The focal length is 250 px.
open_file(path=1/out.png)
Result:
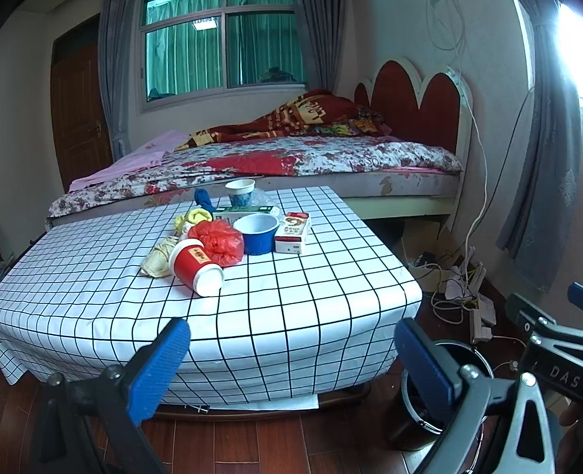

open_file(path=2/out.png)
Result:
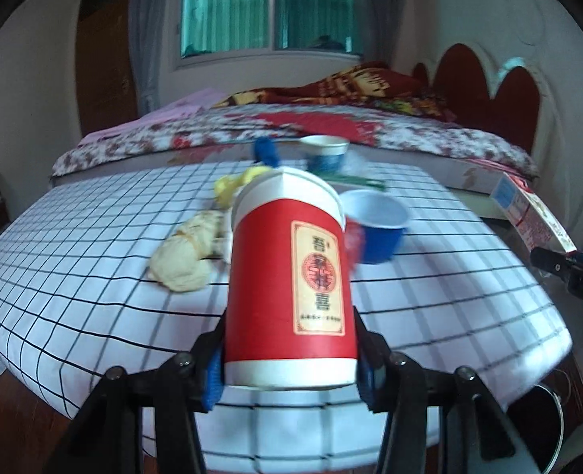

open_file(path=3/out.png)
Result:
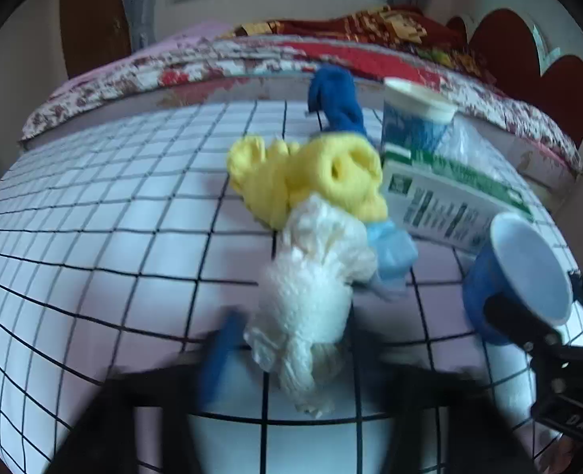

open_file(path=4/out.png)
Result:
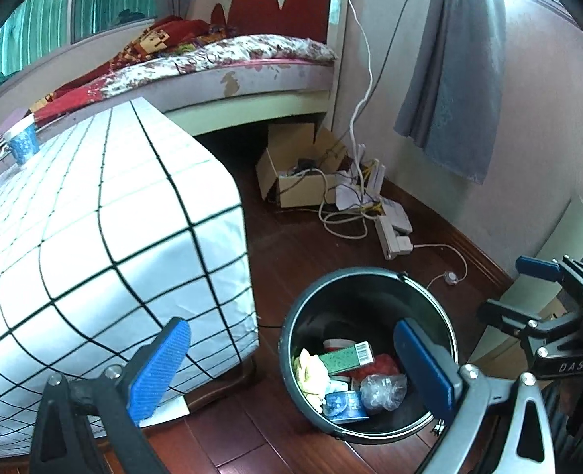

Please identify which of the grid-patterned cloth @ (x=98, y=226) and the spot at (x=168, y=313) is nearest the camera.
The grid-patterned cloth @ (x=98, y=226) is closest.
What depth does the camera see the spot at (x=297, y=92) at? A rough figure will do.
The depth is 774 millimetres.
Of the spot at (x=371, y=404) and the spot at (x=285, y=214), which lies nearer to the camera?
The spot at (x=371, y=404) is closer to the camera.
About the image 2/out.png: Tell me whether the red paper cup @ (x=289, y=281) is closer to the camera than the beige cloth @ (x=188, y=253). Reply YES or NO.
YES
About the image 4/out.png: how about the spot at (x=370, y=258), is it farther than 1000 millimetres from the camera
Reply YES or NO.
NO
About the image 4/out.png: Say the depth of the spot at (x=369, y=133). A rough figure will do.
Around 858 millimetres.
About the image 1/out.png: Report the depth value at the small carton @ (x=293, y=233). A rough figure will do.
Approximately 444 millimetres.
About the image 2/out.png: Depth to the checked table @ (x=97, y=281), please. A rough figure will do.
Depth: 216 millimetres.
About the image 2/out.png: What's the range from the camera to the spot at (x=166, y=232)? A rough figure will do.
I'd say 302 millimetres.
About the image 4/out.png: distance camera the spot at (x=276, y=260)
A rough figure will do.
Around 661 millimetres.
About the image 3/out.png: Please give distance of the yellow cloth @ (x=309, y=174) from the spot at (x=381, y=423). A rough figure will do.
Somewhere around 126 millimetres.
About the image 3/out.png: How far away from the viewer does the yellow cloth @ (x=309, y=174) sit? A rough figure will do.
107 millimetres, roughly.
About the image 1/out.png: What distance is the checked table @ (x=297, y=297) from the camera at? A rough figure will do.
The depth is 342 millimetres.
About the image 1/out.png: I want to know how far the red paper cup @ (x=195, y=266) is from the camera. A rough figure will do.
Depth: 336 millimetres.
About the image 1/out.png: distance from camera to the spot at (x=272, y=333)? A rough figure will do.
Somewhere near 304 millimetres.
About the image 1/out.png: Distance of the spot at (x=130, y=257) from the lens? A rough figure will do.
Its depth is about 465 millimetres.
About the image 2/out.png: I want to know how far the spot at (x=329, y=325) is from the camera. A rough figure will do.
Close to 66 millimetres.
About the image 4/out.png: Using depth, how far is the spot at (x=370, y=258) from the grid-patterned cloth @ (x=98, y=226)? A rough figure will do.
Best guess: 673 millimetres.
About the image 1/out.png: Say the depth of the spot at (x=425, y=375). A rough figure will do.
Maybe 74 millimetres.
